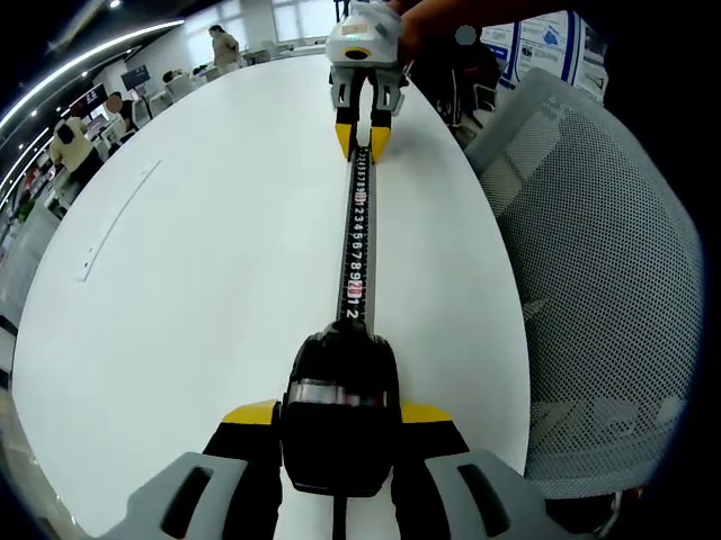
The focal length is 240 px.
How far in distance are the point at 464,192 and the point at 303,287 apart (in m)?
0.214

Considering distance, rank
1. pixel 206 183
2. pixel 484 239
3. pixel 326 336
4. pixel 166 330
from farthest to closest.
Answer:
pixel 206 183 > pixel 484 239 > pixel 166 330 > pixel 326 336

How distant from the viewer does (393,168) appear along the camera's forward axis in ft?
0.879

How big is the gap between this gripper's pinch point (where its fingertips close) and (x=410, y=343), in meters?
0.070

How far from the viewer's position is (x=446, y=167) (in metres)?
0.270

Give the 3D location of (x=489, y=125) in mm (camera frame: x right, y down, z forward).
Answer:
(218, -249, 260)

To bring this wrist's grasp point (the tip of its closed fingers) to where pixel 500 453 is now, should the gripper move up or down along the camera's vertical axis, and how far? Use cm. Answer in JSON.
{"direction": "down", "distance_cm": 7.1}

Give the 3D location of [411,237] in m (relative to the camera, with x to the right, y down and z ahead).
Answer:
(0.059, -0.044, 0.214)

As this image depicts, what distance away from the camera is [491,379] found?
15.0cm

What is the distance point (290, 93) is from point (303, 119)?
243mm

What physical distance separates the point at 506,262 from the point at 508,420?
147 millimetres

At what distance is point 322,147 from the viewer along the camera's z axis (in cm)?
30.0

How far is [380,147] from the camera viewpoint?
0.815ft

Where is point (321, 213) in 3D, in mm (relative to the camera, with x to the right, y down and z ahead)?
(-28, -73, 234)

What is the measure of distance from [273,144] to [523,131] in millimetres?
382

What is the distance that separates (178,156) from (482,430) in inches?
24.98

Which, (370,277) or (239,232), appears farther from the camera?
(239,232)

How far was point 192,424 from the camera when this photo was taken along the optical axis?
14.0 centimetres

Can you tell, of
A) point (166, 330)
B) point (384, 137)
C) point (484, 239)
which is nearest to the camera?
point (166, 330)

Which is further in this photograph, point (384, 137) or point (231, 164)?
point (231, 164)

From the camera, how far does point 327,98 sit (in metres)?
0.424

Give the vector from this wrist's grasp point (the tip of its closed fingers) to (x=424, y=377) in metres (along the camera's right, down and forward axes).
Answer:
(0.051, 0.008, 0.041)

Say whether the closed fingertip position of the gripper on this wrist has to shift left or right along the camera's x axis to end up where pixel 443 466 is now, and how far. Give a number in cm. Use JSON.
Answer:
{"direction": "right", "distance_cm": 2.4}

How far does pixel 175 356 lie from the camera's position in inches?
6.61

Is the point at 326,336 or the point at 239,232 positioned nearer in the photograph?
the point at 326,336

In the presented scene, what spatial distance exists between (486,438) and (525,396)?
4.9 cm

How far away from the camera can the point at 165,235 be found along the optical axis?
0.240m
